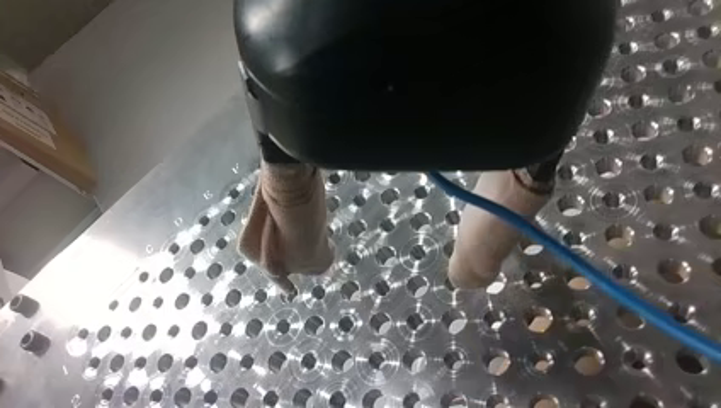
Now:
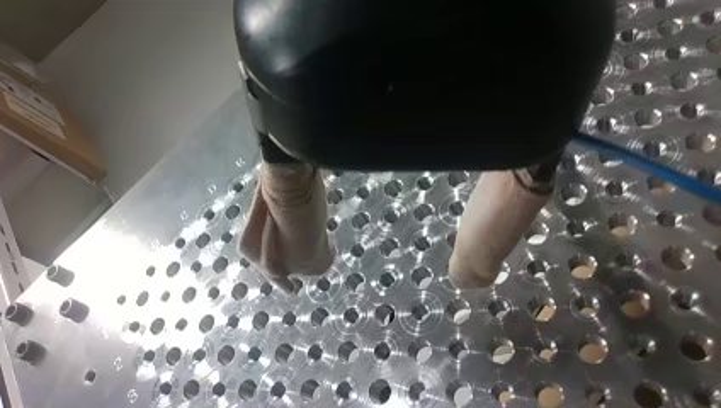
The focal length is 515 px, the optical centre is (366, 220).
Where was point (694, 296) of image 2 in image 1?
[691, 309]
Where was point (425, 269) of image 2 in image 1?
[421, 278]
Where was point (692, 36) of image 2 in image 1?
[689, 50]
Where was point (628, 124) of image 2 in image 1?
[625, 136]
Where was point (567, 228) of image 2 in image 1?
[563, 239]
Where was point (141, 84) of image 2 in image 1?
[134, 94]
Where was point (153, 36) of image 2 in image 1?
[147, 47]
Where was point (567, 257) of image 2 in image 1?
[564, 268]
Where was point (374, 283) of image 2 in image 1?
[370, 291]
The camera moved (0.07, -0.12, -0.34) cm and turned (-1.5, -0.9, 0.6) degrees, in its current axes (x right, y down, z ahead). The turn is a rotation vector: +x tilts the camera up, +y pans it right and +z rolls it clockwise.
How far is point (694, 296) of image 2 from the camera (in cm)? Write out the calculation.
Same point in image 1: (691, 309)
Lens distortion: small
Corrected for the turn = (691, 309) rotated by (1.5, 0.9, -0.6) degrees = (702, 293)
Disparity in x = 702 - 694 = 8 px, too small to triangulate
Depth ≈ 15.8 cm
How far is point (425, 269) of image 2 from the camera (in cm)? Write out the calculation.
Same point in image 1: (421, 278)
Lens distortion: small
Corrected for the turn = (421, 278) rotated by (1.5, 0.9, -0.6) degrees = (430, 264)
Disparity in x = 430 - 425 = 5 px, too small to triangulate
Depth ≈ 20.0 cm
